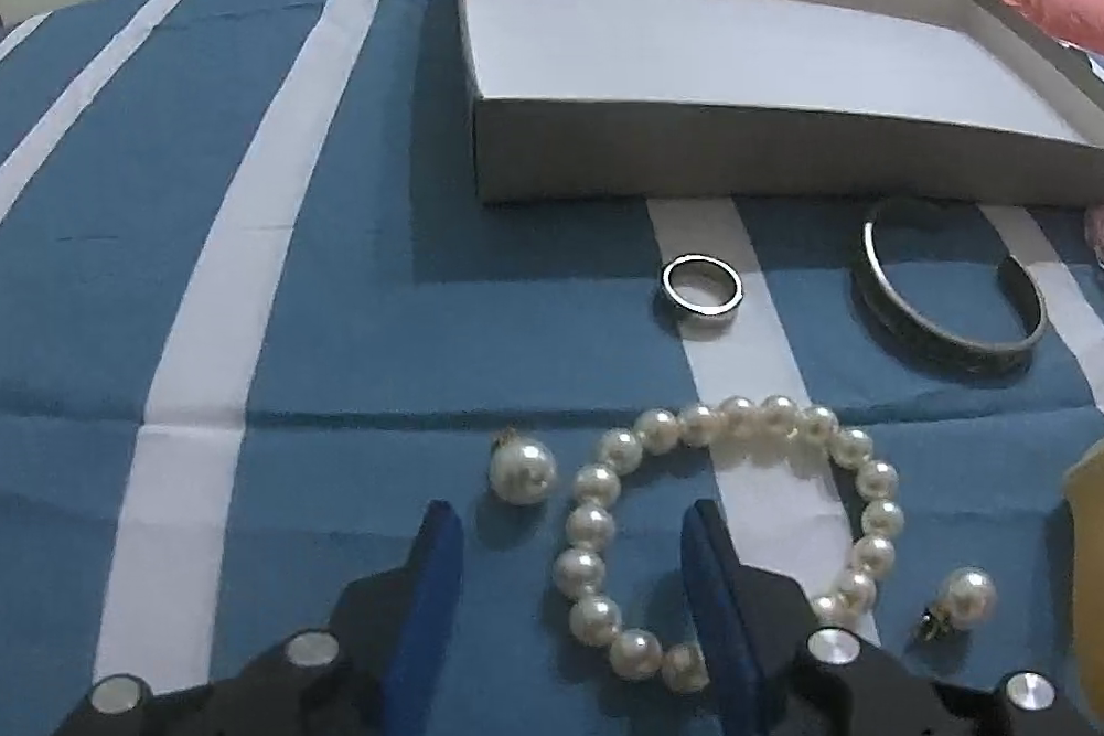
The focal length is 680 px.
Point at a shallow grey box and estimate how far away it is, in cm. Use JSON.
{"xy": [799, 156], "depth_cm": 18.9}
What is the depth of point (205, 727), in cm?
6.2
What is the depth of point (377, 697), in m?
0.07
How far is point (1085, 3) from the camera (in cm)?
92.1
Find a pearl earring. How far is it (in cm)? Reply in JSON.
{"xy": [964, 597], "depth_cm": 11.5}
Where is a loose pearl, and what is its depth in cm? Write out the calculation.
Position in the image: (523, 472)
Edge pixels: (489, 470), (557, 470)
Size in pixels = 557 - 489 = 68 px
Physical size ≈ 1.3 cm
Distance from the camera = focal length × physical size / size in pixels = 680 × 1.3 / 68 = 13.0 cm
